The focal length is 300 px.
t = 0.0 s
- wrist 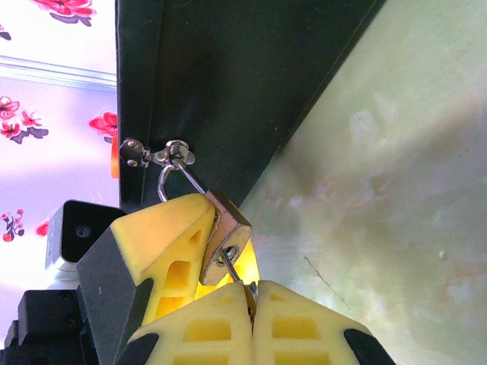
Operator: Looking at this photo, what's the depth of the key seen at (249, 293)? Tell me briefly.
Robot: 83 millimeters.
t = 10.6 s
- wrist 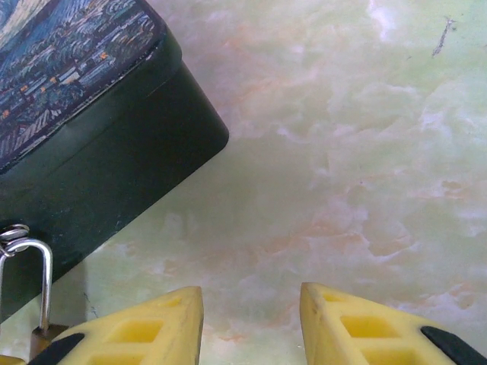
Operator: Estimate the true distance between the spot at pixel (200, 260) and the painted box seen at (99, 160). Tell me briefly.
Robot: Somewhere around 76 millimeters.
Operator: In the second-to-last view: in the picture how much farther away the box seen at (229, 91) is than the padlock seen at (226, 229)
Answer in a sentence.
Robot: It's 24 millimeters deeper.
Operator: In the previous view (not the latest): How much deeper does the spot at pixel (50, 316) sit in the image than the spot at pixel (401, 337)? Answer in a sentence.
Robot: It's 30 millimeters deeper.
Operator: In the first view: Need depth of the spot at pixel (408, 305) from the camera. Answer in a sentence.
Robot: The camera is 94 millimeters from the spot at pixel (408, 305).
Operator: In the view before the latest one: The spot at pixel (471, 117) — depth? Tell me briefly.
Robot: About 79 millimeters from the camera.
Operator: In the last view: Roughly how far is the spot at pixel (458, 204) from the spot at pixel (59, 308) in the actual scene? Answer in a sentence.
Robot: I get 234 millimeters.
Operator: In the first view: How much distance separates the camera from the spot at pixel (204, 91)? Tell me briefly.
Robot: About 133 millimeters from the camera.
